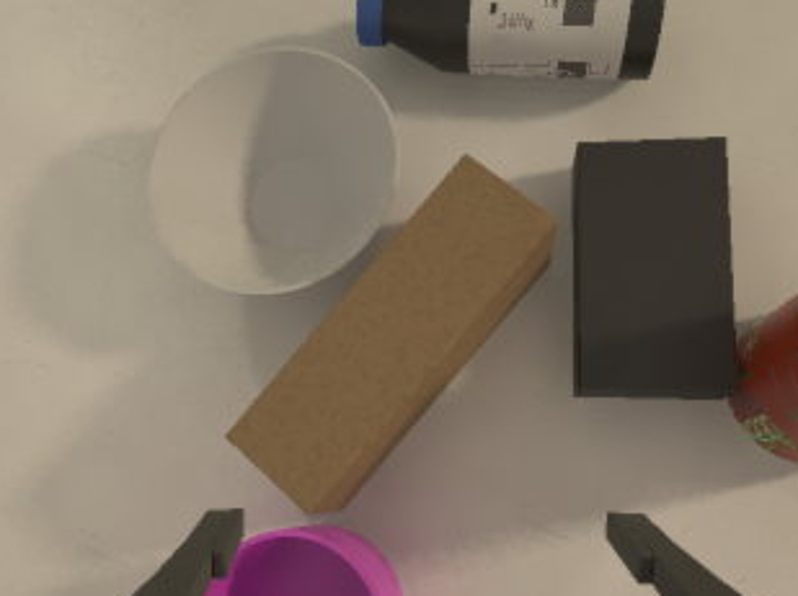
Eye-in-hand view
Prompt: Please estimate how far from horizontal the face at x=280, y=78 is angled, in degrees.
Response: 57°

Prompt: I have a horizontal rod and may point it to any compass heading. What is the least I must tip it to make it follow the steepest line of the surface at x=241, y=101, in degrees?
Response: 55°

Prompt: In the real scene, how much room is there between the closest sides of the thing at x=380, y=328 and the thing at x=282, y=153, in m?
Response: 0.014 m

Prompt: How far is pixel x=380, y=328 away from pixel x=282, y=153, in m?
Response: 0.147 m

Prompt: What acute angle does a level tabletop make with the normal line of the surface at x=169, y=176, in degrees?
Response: 29°

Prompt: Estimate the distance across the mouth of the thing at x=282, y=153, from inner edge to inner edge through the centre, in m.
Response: 0.125 m

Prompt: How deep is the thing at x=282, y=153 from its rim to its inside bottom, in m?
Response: 0.049 m

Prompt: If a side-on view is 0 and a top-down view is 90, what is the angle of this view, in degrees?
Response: 74°

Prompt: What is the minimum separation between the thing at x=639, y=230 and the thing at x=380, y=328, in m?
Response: 0.011 m

